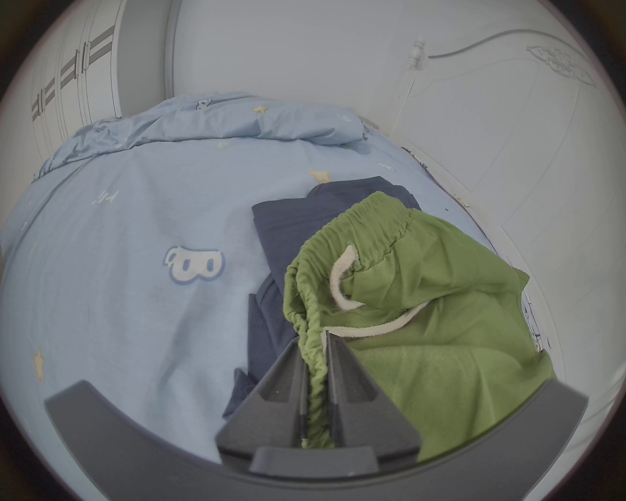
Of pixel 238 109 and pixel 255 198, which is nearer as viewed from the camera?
pixel 255 198

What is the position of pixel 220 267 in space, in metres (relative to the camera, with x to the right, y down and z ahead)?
(-0.074, 0.013, 0.126)

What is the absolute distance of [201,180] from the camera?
0.631 ft

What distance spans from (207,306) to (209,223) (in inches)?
3.32

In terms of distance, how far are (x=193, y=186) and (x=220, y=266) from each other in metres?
0.14

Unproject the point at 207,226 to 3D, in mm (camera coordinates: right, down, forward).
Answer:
(-102, -24, 147)

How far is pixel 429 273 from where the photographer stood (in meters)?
0.09

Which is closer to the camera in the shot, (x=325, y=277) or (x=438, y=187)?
(x=325, y=277)

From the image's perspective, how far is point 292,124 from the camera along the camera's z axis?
1.091 ft

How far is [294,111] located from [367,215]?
1.330 feet

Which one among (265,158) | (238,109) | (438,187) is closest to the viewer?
(265,158)

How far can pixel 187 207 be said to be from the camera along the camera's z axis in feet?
0.52

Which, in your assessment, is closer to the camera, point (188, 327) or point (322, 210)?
point (188, 327)

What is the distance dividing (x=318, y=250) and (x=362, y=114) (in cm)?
151.1

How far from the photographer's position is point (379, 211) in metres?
0.10

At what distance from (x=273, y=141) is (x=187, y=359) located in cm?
40.4

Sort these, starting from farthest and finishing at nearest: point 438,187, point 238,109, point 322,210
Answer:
point 438,187 → point 238,109 → point 322,210

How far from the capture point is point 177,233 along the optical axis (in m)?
0.14

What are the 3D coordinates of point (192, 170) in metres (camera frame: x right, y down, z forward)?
(-0.179, -0.122, 0.207)

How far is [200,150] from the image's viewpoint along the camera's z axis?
0.835ft

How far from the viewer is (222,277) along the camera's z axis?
12.1cm

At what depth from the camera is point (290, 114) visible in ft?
1.09

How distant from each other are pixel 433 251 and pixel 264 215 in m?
0.15
